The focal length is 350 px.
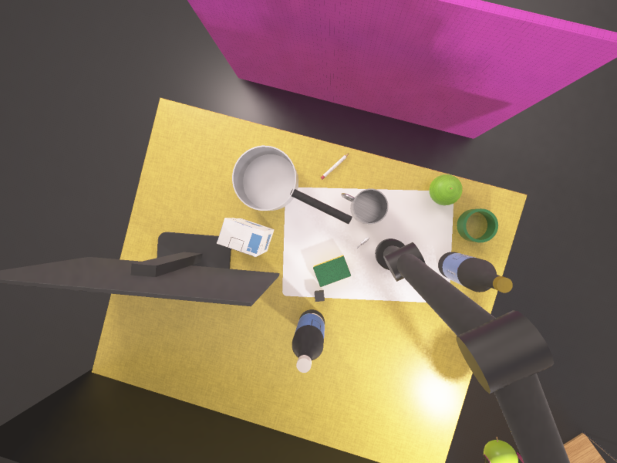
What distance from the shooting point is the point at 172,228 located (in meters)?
1.033

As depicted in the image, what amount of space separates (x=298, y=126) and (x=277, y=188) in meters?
0.701

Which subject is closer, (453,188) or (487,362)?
(487,362)

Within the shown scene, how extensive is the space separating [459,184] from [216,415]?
3.100 feet

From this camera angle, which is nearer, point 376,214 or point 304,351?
point 304,351

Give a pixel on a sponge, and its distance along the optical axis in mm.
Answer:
(332,271), 973 mm

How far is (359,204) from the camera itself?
99.0 cm

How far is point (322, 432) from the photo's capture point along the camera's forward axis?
1024mm

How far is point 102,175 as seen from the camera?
5.487ft

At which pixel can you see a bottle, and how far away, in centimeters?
(308, 339), 80.0 centimeters

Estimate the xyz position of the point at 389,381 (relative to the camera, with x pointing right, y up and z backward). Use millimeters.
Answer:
(233, -433, -1007)

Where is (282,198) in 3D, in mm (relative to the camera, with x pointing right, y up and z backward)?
(-74, 94, -1004)

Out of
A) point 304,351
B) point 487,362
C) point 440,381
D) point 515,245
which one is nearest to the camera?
point 487,362

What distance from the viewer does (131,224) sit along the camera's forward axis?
1041 millimetres

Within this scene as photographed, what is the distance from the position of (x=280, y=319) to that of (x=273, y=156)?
47.5cm

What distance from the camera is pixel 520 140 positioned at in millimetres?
1541

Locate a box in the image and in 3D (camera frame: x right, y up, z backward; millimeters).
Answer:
(245, 236), at (-155, -12, -861)

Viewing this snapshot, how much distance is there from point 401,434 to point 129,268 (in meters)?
0.878

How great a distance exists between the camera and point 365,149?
62.48 inches

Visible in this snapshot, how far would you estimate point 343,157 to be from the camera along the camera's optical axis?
985mm
